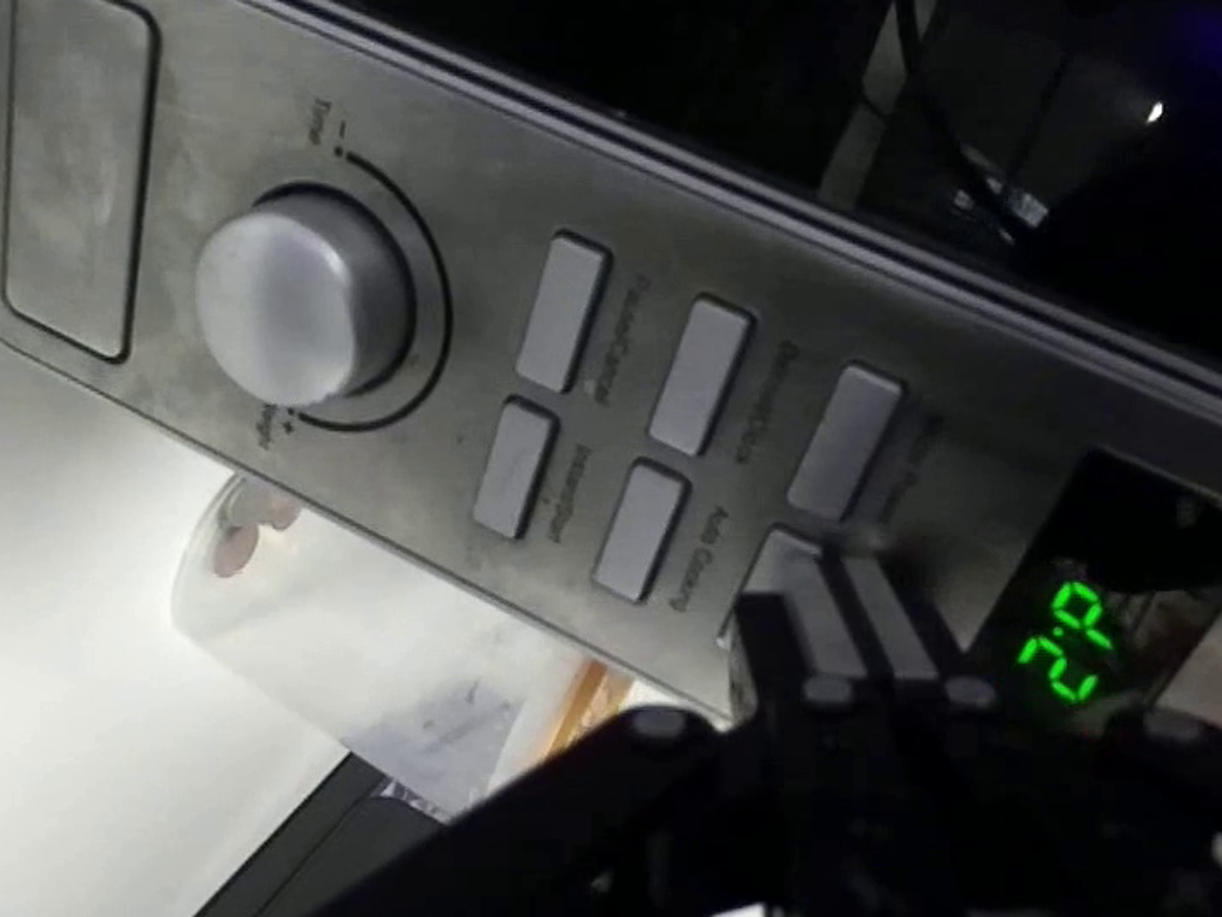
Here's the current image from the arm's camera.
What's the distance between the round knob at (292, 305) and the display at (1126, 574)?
About 12.5 centimeters, straight-line.
